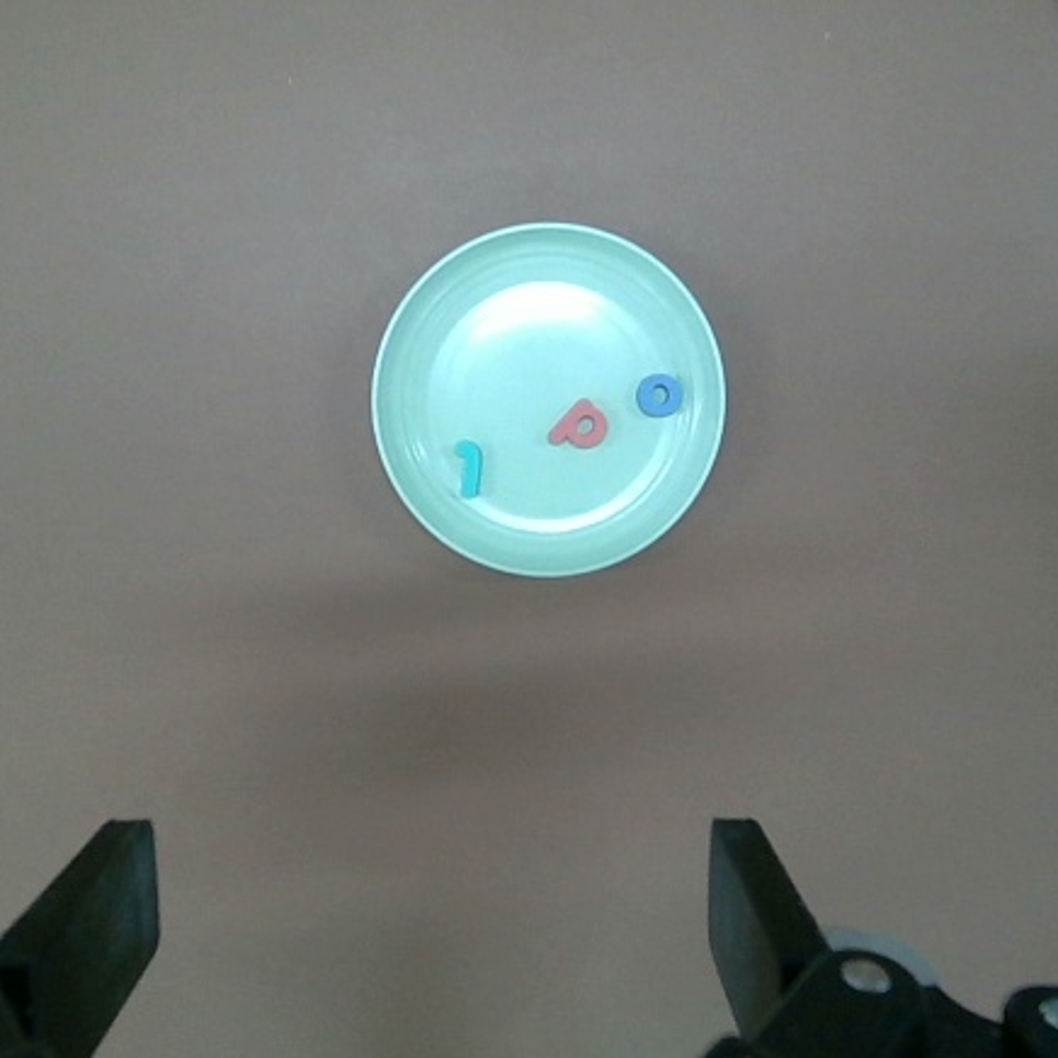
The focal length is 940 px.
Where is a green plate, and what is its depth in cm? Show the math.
Location: (549, 377)
Opposite edges: (423, 525), (673, 274)
Span in pixels = √((673 - 423)² + (525 - 274)²) = 354 px
Actual span ≈ 19.7 cm
Depth = focal length × actual span / span in pixels = 940 × 19.7 / 354 = 52.3 cm
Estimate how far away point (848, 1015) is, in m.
0.098
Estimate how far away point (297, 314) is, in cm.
54.3
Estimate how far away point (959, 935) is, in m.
0.596
